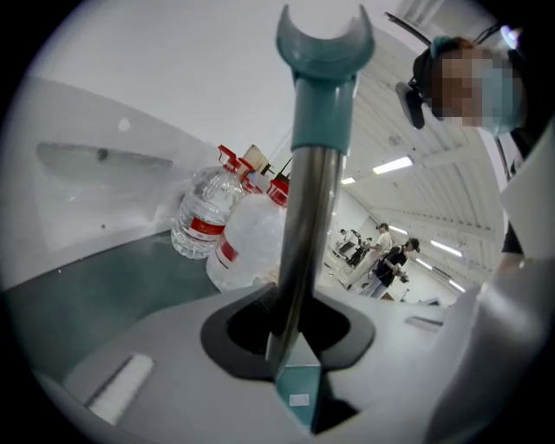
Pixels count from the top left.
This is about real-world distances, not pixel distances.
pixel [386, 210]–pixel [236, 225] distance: 5.82 meters
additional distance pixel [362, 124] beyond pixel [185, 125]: 1.53 meters
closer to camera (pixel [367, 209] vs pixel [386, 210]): Pixel [386, 210]
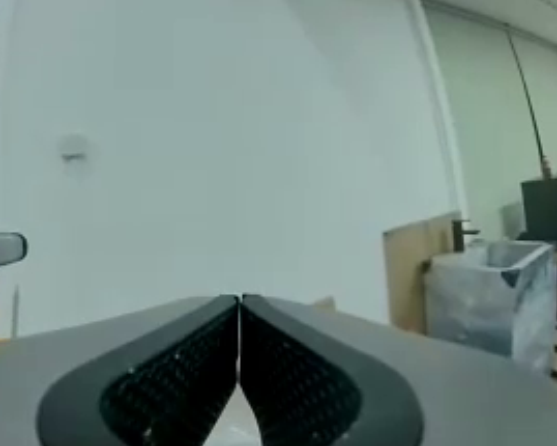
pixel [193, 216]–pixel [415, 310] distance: 1.23 meters
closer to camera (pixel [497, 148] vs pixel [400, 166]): Pixel [400, 166]
